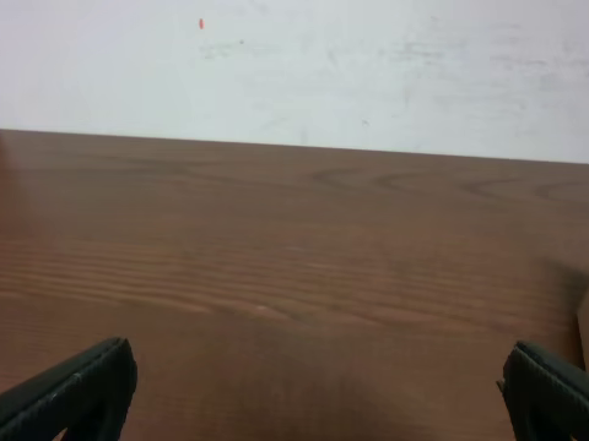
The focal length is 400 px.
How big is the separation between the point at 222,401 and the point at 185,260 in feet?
0.514

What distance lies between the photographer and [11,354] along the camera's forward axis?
291 mm

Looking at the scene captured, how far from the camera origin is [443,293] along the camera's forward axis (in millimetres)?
342

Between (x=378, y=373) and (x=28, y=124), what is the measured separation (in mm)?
657

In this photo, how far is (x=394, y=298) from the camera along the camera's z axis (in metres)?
0.337

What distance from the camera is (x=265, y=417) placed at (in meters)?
0.250

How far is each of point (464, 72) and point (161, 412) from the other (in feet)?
1.735

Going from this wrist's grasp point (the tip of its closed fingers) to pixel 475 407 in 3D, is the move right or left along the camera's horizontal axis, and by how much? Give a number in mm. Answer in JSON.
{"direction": "right", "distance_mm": 114}

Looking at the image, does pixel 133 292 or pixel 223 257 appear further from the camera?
pixel 223 257

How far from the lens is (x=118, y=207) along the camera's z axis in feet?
1.516

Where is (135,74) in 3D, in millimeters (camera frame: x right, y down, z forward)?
(-227, -210, 580)

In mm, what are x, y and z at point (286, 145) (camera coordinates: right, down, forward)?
(-11, -116, 614)

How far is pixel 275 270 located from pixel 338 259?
2.42 inches

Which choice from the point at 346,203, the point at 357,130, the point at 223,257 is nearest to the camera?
the point at 223,257

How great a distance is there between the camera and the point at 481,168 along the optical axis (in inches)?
21.69

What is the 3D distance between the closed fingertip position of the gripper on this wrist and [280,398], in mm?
185

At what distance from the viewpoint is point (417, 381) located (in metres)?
0.269

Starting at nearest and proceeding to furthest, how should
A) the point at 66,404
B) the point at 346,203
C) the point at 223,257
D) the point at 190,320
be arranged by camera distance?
the point at 66,404
the point at 190,320
the point at 223,257
the point at 346,203

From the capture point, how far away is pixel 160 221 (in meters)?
0.438

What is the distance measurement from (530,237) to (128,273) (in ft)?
1.326

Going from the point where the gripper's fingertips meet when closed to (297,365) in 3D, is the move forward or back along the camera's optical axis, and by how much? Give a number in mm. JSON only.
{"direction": "forward", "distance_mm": 187}

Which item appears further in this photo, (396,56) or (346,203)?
(396,56)

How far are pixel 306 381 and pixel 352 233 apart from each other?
7.25 inches

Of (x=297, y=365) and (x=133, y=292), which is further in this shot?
(x=133, y=292)

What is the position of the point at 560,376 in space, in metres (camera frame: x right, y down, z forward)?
(0.051, 0.030, 0.073)

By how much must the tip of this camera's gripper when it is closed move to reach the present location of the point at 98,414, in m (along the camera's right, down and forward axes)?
(-0.046, 0.008, -0.008)

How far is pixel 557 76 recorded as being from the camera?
0.519m
